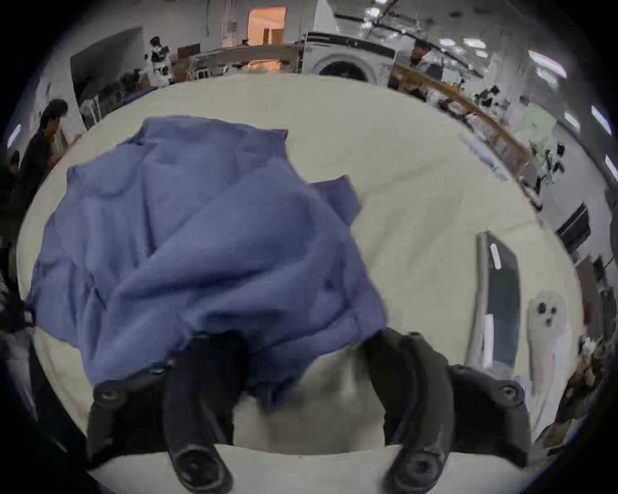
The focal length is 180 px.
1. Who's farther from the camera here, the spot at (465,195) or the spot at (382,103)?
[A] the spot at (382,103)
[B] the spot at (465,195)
[A] the spot at (382,103)
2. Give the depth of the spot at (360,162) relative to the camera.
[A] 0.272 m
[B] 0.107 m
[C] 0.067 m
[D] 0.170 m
[D] 0.170 m
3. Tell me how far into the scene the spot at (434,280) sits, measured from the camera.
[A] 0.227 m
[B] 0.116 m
[B] 0.116 m
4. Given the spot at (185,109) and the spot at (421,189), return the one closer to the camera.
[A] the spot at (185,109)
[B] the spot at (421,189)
[B] the spot at (421,189)
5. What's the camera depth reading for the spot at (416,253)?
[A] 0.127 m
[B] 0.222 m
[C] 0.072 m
[A] 0.127 m
